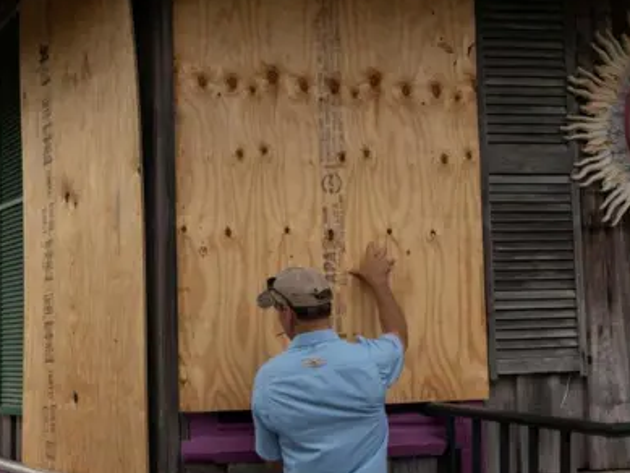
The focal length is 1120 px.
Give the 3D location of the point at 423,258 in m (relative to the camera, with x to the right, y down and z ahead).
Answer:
(0.49, 0.10, 5.04)

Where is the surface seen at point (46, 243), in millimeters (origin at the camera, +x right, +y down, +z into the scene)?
(-1383, 37, 5769)

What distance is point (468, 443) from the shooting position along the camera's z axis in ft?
16.2

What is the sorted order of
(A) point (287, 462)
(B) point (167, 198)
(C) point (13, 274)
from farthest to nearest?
(C) point (13, 274) → (B) point (167, 198) → (A) point (287, 462)

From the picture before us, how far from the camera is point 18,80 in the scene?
6267mm

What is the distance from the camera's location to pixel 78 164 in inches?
216

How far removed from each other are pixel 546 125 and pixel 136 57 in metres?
1.92

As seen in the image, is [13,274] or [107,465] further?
[13,274]

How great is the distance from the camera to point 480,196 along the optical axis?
514 centimetres

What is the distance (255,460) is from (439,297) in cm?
109

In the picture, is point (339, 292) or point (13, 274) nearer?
point (339, 292)

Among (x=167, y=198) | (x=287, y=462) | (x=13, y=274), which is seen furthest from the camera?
(x=13, y=274)

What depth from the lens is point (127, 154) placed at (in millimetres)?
5011

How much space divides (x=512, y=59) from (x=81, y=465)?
2.81m

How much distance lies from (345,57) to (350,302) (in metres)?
1.10

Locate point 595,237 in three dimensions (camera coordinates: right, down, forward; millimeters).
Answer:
(1328, 4, 5345)

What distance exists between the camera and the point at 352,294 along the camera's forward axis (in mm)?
4954

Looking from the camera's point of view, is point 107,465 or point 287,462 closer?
point 287,462

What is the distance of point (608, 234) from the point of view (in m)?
5.37

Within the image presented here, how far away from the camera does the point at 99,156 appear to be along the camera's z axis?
17.3 feet

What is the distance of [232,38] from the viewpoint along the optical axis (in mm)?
4951

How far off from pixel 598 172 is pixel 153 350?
7.31ft

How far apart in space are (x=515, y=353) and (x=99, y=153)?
214 centimetres
